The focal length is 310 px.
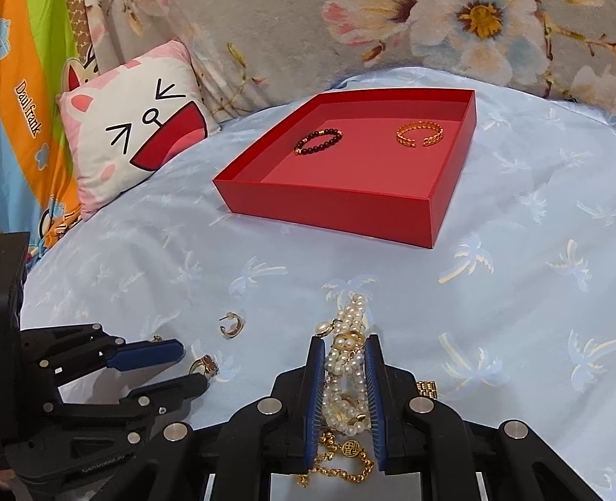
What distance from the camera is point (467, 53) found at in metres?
0.363

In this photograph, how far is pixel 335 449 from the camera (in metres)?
0.137

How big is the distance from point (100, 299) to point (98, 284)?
0.039 metres

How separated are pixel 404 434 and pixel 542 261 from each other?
0.197 metres

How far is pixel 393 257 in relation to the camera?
23.5 centimetres

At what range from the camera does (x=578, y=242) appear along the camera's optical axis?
183 millimetres

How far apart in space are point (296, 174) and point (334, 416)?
1.009ft

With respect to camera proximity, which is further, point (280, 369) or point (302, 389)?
point (280, 369)

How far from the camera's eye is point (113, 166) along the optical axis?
1.784ft

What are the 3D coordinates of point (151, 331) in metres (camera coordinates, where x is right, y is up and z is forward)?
(-0.142, -0.069, 0.244)

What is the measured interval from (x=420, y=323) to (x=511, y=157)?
0.245m

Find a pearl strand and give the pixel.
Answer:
(346, 370)

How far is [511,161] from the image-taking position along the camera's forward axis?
0.923ft

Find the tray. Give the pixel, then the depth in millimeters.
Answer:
(329, 205), 257 millimeters

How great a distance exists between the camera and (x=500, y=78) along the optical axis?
1.201 ft

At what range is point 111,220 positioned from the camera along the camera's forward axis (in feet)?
1.616

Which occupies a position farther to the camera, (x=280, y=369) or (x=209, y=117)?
(x=209, y=117)

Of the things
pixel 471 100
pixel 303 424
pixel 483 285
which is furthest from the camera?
pixel 471 100

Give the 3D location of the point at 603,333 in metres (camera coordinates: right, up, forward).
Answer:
(0.190, -0.051, 0.125)
